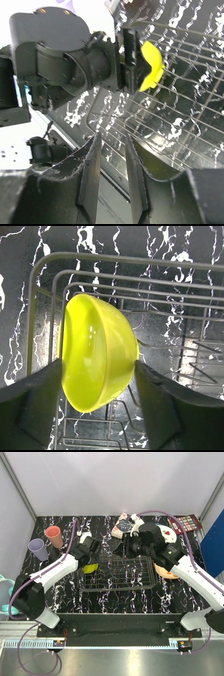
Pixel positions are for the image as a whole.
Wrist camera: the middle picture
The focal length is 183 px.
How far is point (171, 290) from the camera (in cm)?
24.9
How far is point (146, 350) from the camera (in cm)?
26.0
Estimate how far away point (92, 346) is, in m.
0.216
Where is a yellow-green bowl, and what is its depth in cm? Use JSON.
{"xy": [94, 338], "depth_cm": 21.4}
